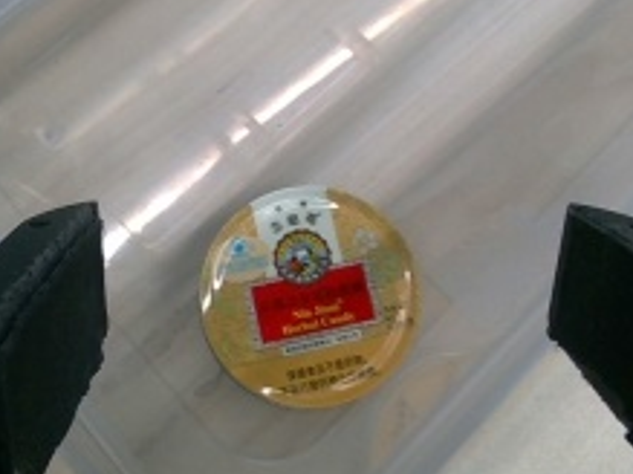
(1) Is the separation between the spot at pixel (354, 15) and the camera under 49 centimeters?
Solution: Yes.
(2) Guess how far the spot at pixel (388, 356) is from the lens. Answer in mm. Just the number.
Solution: 196
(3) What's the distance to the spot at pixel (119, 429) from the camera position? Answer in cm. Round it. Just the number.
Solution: 21
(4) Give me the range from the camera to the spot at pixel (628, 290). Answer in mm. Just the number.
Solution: 87
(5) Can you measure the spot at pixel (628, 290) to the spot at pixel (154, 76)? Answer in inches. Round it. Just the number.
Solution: 8
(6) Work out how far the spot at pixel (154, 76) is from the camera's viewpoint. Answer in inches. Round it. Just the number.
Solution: 9
